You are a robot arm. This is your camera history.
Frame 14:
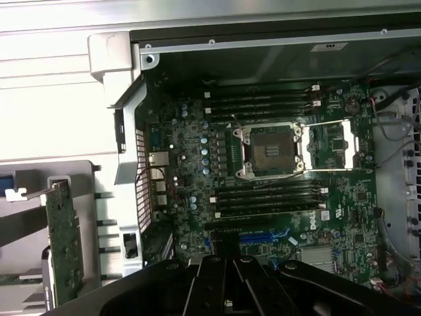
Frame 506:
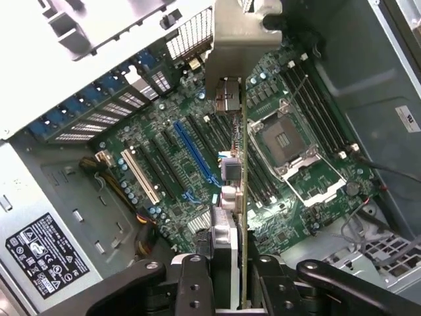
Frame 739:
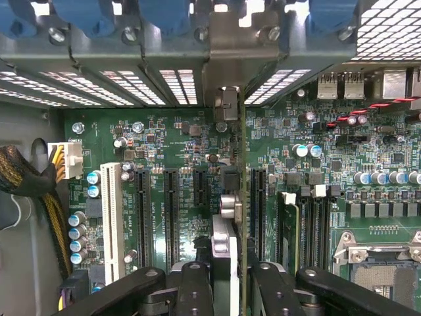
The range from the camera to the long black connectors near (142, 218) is 185 millimetres.
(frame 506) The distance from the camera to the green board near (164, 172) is 371 millimetres.
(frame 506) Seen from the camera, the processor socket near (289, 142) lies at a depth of 370 millimetres.
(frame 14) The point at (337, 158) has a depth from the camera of 356 millimetres.
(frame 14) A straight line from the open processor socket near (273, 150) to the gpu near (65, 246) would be 290 millimetres long.
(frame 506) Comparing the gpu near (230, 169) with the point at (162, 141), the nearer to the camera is the gpu near (230, 169).
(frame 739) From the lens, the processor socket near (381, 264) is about 191 millimetres away.
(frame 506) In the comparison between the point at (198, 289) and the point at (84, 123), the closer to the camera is the point at (198, 289).
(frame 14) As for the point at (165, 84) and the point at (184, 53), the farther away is the point at (165, 84).
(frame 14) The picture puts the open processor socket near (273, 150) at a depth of 352 millimetres.
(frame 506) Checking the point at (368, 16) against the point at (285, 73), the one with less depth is the point at (368, 16).
